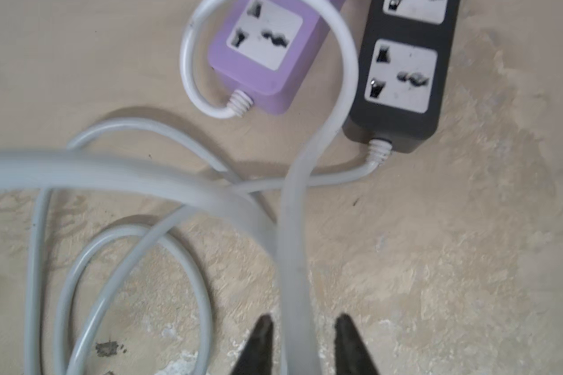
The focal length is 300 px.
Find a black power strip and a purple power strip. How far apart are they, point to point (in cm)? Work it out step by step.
Black power strip: at (414, 27), depth: about 16.9 cm
Purple power strip: at (270, 36), depth: about 17.4 cm
Offset across the image: about 8.1 cm
Depth offset = 17.4 - 16.9 = 0.5 cm
Distance = sqrt(offset across the image^2 + depth offset^2) = sqrt(8.1^2 + 0.5^2) = 8.1 cm
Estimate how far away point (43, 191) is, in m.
0.190
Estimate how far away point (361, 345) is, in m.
0.081
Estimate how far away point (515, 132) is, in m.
0.190
